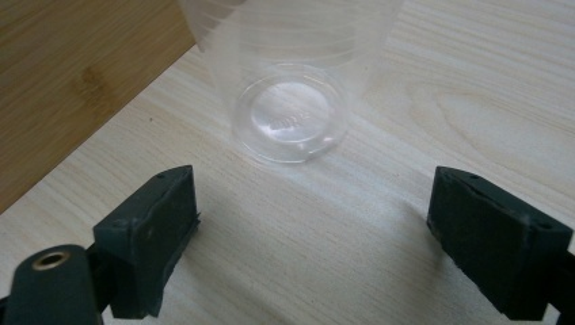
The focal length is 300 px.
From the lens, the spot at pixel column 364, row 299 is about 0.09m away.
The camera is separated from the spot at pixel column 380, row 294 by 0.09m.
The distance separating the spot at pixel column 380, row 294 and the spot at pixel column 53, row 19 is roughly 0.13m.
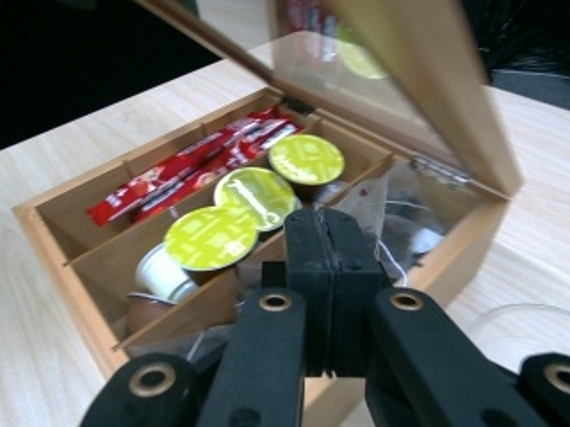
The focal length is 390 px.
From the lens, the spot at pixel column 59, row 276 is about 0.21m away.
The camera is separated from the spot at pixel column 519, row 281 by 0.28m.
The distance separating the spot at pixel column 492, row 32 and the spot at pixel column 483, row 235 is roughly 1.81m.
